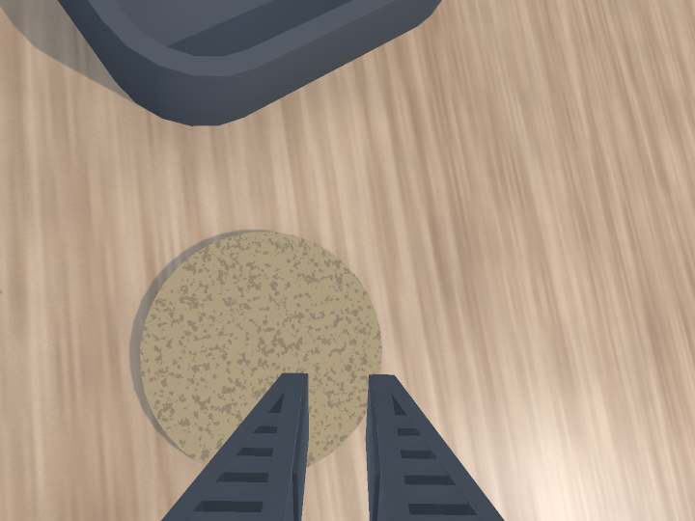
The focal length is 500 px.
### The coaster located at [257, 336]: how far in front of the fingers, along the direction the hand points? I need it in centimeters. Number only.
8.3

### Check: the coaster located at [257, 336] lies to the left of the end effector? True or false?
true

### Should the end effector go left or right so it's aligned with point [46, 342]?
left

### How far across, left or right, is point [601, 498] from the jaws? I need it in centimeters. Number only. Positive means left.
-11.2

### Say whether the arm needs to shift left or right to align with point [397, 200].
right

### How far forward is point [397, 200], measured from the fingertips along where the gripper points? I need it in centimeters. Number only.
13.5

